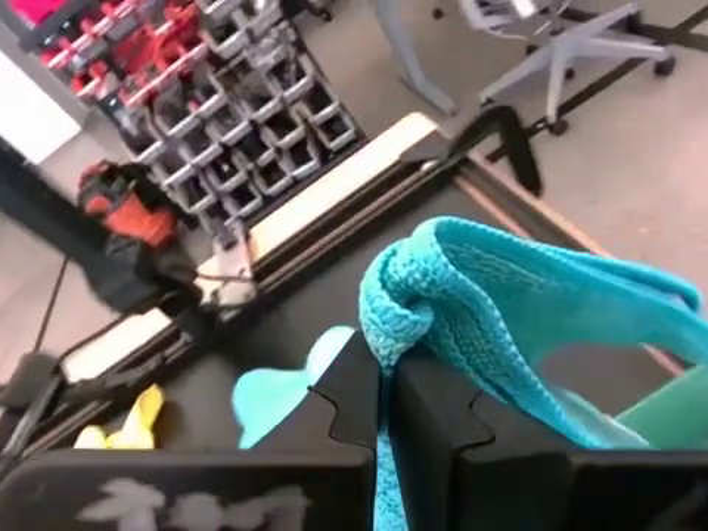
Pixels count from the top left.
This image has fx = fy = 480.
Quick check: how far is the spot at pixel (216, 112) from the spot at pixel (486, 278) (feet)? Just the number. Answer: 6.8
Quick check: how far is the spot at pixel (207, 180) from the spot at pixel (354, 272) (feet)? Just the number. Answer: 5.8
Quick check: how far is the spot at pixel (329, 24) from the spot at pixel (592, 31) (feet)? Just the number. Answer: 8.7
